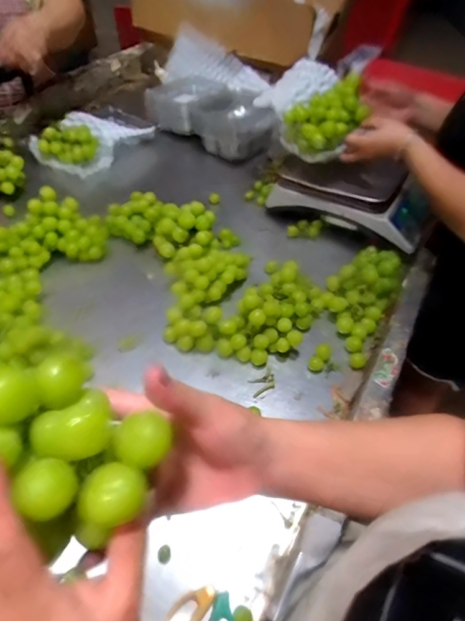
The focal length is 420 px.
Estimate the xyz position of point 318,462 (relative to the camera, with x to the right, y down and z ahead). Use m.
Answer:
(0.058, 0.103, 0.282)

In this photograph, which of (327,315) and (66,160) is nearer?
(327,315)

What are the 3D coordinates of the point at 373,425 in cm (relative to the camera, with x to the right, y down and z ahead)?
(11.0, 9.0, 32.3)

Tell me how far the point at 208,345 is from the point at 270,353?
102mm

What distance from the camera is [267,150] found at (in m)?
1.050

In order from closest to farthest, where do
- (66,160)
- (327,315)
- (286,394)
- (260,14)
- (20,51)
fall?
(286,394)
(327,315)
(20,51)
(66,160)
(260,14)

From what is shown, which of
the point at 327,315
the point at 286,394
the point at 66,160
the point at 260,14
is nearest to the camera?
the point at 286,394

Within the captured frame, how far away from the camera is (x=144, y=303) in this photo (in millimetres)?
755

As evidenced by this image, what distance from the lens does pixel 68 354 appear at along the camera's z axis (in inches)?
25.50

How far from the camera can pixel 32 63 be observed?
0.838 metres

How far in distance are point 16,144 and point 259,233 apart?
704 mm

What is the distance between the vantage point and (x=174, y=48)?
1.377 metres

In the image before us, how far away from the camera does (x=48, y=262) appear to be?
2.697 feet

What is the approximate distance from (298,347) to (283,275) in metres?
0.129

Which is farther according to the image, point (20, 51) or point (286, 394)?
point (20, 51)

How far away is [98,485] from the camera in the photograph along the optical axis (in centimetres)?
19.8

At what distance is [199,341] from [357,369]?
0.262m

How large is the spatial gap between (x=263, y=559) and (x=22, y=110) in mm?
1124

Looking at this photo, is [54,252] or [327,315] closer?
[327,315]

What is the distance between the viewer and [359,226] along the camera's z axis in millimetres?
817

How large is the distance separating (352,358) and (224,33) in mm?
1140

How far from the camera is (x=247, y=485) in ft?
0.853

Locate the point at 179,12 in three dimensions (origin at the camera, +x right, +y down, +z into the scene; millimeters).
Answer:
(-169, -948, 1321)
